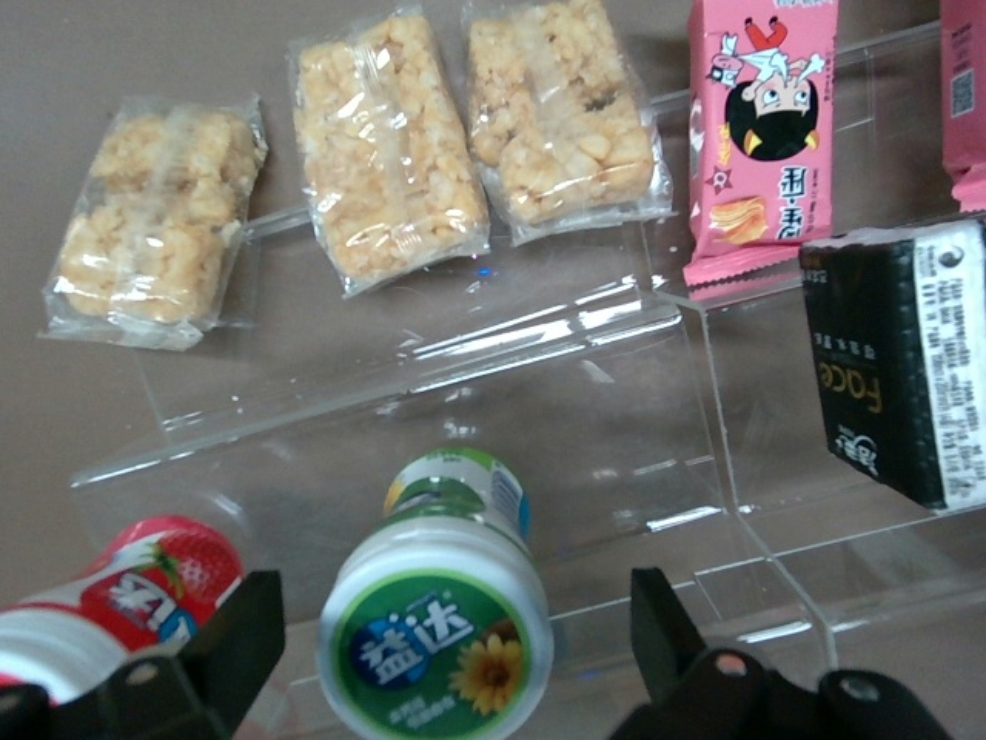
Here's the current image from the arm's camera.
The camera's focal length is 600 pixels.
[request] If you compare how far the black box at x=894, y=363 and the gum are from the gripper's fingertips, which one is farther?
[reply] the black box
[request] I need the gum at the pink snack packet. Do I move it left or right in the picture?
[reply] right
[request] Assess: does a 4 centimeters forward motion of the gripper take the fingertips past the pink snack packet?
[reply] no
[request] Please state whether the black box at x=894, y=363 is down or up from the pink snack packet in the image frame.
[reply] down
